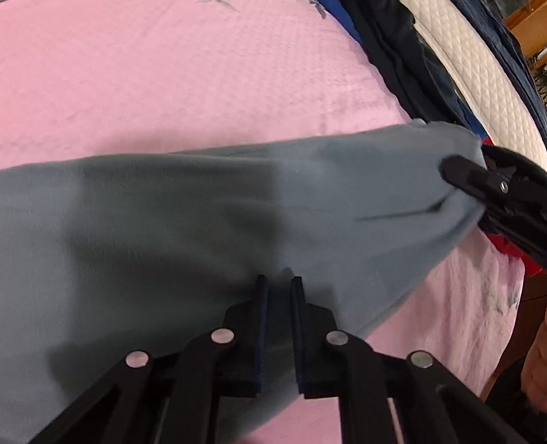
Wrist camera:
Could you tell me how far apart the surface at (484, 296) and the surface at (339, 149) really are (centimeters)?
20.1 cm

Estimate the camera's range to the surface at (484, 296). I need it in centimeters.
20.0 cm

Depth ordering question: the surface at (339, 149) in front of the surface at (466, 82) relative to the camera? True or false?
true

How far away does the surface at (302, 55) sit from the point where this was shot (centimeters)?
21.6 cm

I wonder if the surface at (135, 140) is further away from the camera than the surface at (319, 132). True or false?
false

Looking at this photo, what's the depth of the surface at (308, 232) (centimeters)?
14.6 cm

